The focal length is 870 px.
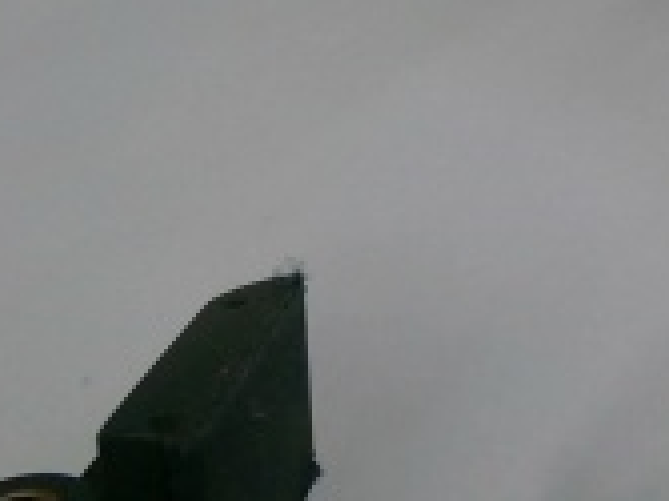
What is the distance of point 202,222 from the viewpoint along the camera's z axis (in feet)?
0.67

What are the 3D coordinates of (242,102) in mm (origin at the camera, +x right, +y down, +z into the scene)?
(-22, -38, 231)

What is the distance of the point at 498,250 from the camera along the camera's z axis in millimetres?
194

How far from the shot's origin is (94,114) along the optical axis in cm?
23.1

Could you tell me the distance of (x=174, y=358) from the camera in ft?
0.28

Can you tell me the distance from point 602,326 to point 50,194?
0.13 metres

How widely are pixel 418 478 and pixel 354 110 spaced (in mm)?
105

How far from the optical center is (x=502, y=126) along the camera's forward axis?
221 mm

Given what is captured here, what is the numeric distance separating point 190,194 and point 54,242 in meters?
0.03

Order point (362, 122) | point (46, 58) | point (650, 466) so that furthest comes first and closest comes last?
point (46, 58) > point (362, 122) > point (650, 466)

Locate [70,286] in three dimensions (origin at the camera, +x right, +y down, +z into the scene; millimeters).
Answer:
(-54, 8, 195)

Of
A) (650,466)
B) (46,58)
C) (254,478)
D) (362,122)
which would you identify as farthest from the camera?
(46,58)

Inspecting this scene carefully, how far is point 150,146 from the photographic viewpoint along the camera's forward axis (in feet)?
0.73

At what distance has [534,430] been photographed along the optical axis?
0.538ft

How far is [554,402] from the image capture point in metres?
0.17

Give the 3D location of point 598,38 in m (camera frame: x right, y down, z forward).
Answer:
(0.077, -0.062, 0.245)

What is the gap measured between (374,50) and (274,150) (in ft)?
0.15

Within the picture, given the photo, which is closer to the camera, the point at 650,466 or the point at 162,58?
the point at 650,466

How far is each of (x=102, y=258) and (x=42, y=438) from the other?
44 mm

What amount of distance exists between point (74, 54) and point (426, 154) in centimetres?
10.0

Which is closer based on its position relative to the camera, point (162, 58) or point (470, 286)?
point (470, 286)

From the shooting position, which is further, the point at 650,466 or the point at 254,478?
the point at 650,466

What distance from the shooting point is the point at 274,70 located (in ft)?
0.79
